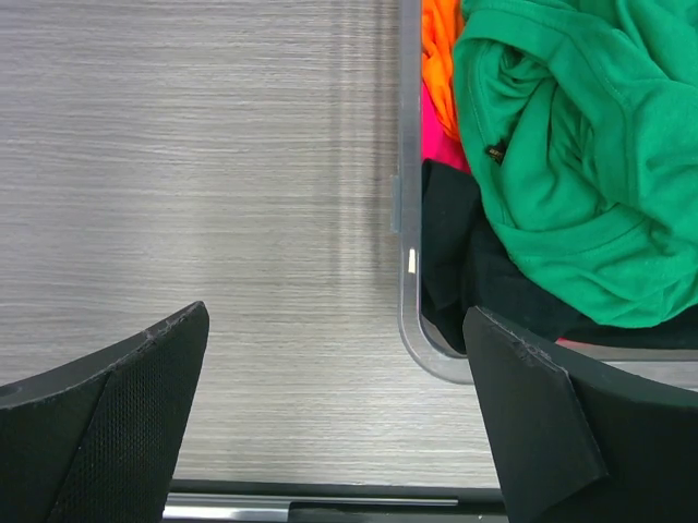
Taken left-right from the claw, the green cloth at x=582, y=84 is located 14 cm right.
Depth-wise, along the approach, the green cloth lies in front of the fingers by 16 cm.
